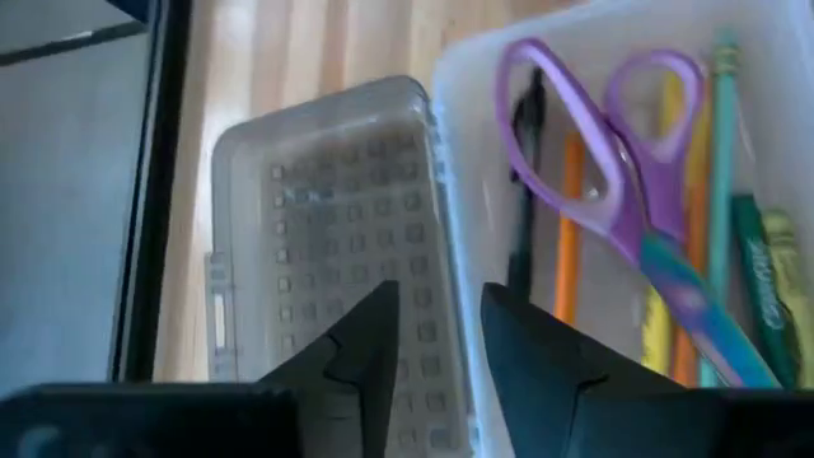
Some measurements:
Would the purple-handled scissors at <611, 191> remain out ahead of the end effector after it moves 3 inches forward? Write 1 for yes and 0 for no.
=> 0
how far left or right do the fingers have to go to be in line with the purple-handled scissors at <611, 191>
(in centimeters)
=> 6.6 centimeters right
